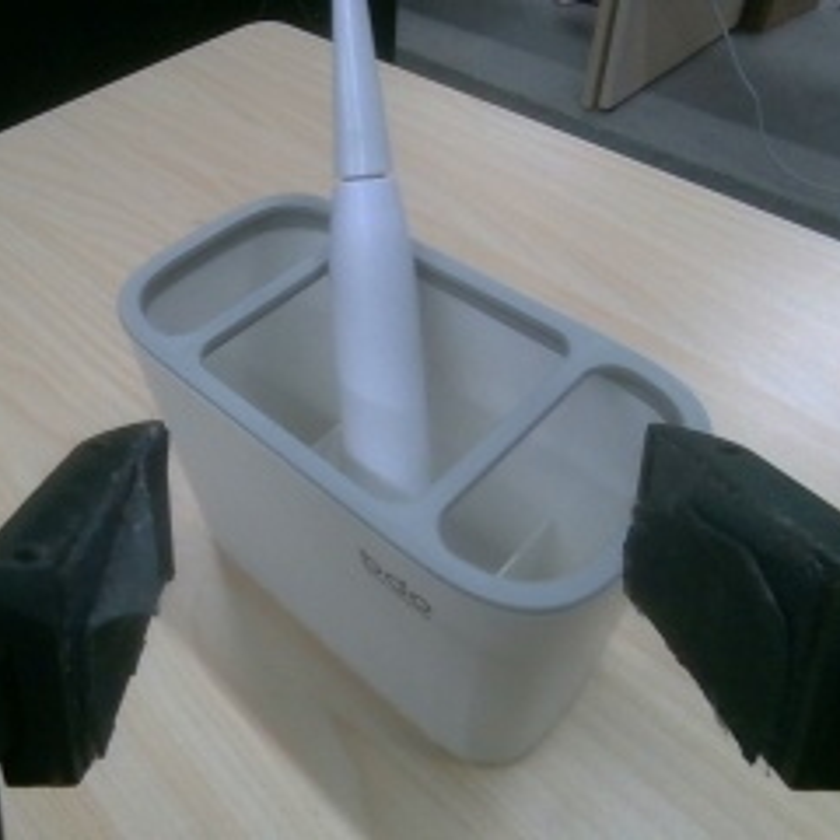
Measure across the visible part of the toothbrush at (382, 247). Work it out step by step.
Real size ≈ 2.1 cm
Opposite edges: (332, 251), (412, 246)
Apparent size = √((412 - 332)² + (251 - 246)²) = 80 px
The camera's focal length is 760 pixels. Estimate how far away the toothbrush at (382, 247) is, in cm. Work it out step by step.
Depth = focal length × real size / apparent size = 760 × 2.1 / 80 = 19.9 cm
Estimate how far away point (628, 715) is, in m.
0.24
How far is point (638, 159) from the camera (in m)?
1.61
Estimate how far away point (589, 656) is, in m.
0.20
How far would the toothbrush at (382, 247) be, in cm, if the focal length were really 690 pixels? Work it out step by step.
Depth = focal length × real size / apparent size = 690 × 2.1 / 80 = 18.1 cm
